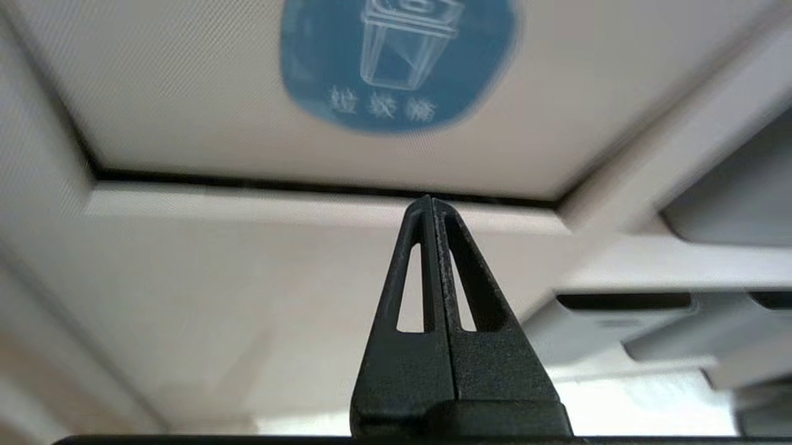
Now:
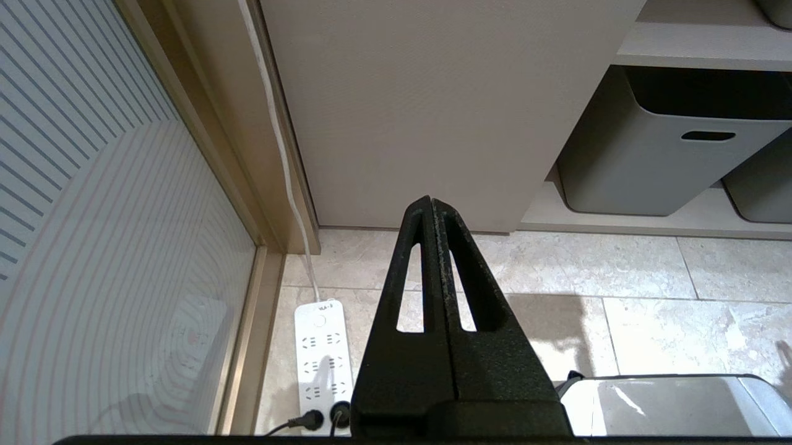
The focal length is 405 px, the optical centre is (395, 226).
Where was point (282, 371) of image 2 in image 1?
out of view
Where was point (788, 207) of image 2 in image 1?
[672, 352]
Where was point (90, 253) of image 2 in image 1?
out of view
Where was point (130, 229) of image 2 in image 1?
out of view
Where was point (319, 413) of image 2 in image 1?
out of view
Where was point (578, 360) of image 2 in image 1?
out of view
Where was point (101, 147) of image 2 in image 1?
out of view
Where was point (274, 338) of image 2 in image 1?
out of view
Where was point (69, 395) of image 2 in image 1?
out of view
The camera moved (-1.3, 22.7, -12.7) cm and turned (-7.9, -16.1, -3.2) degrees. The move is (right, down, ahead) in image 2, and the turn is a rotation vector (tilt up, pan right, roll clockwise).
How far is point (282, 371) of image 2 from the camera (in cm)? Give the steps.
Match in image 1: out of view, so can't triangulate
Depth by eye ≈ 72.1 cm
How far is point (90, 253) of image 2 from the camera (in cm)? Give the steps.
Match in image 1: out of view, so can't triangulate
Depth by eye ≈ 30.7 cm
